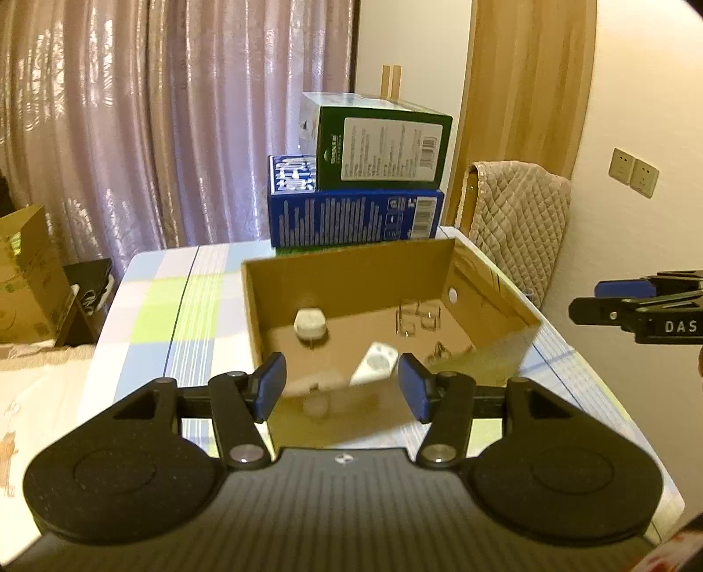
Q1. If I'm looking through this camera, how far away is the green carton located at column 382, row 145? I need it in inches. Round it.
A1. around 17 in

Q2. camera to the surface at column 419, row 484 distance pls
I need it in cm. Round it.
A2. around 5 cm

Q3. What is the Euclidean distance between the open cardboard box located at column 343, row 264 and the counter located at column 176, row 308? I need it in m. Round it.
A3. around 0.30 m

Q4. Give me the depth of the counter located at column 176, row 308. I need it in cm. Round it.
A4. around 51 cm

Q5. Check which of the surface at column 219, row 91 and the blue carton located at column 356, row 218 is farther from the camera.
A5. the surface at column 219, row 91

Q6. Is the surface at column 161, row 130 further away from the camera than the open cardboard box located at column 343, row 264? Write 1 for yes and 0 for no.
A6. 1

